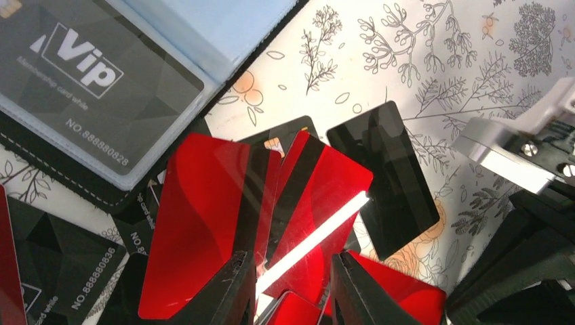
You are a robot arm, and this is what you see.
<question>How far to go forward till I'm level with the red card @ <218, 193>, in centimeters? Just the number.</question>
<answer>5.1</answer>
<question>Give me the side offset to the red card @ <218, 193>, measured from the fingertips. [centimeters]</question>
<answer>3.7 left</answer>
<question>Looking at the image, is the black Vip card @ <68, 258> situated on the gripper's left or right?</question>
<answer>left</answer>
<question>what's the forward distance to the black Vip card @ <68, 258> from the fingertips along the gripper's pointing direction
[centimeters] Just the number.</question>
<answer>2.0</answer>
